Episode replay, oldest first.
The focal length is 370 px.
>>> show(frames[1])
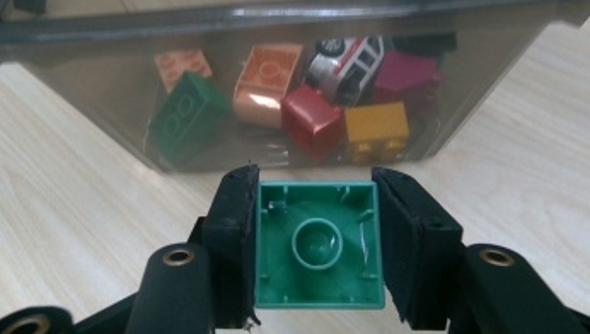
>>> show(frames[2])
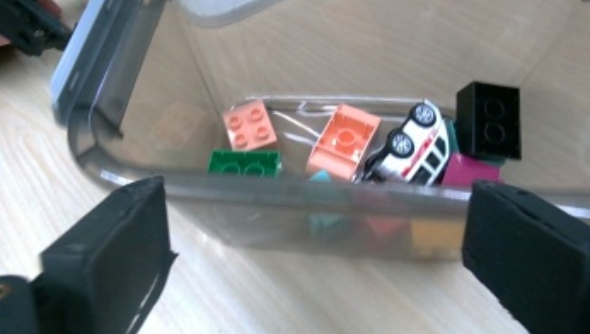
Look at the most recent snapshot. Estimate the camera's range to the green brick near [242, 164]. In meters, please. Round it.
By my estimate, the green brick near [242, 164] is 0.26 m from the camera.

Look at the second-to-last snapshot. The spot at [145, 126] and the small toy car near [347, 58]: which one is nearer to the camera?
Of the spot at [145, 126] and the small toy car near [347, 58], the camera is closer to the small toy car near [347, 58].

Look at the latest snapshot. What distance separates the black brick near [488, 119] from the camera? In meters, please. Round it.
In camera coordinates, the black brick near [488, 119] has a depth of 0.23 m.

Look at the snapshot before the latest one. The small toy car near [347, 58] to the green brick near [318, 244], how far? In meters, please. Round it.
The distance from the small toy car near [347, 58] to the green brick near [318, 244] is 0.07 m.

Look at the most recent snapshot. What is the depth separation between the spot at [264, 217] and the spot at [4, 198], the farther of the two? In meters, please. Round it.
The spot at [4, 198] sits deeper in the scene than the spot at [264, 217], by 0.10 m.

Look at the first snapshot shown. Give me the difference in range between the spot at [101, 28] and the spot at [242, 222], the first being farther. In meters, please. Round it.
The depth of the spot at [101, 28] exceeds that of the spot at [242, 222] by 0.04 m.

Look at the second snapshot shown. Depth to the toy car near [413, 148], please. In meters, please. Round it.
The estimated depth of the toy car near [413, 148] from the camera is 0.23 m.

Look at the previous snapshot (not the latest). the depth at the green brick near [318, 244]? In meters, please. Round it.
The camera is separated from the green brick near [318, 244] by 0.09 m.

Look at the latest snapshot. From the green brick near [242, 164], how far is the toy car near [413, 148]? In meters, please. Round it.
The direct distance between the green brick near [242, 164] and the toy car near [413, 148] works out to 0.11 m.

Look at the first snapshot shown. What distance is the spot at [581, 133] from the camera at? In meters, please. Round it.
By my estimate, the spot at [581, 133] is 0.23 m from the camera.

